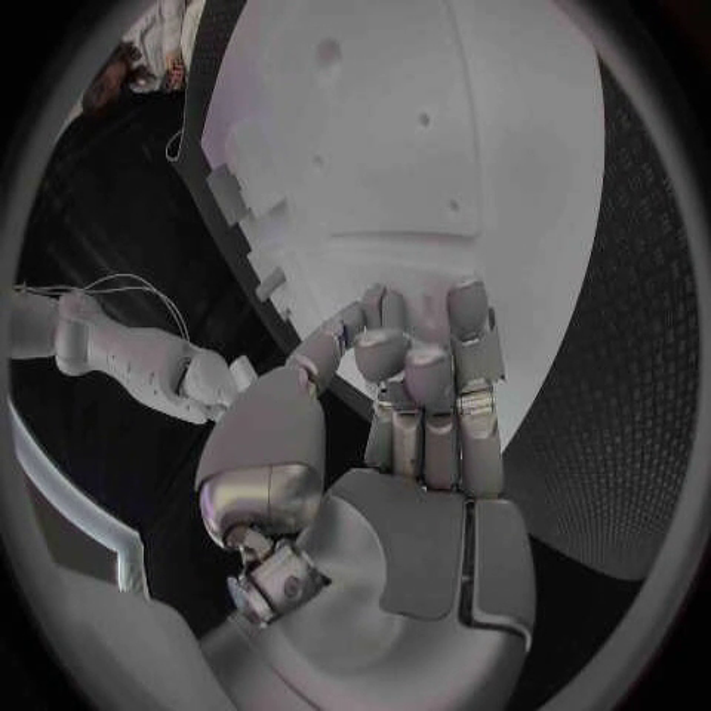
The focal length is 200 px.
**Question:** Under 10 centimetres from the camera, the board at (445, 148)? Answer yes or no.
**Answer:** Yes

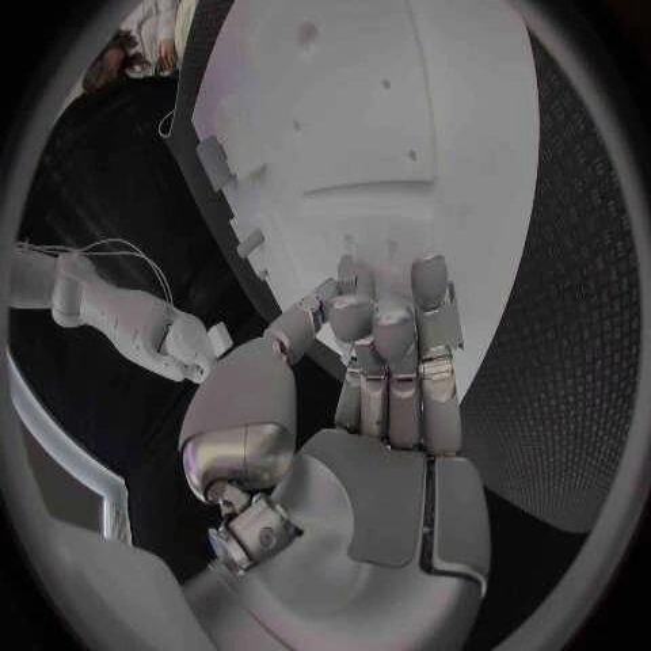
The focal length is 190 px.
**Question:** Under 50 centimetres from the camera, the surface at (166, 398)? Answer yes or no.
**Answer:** No

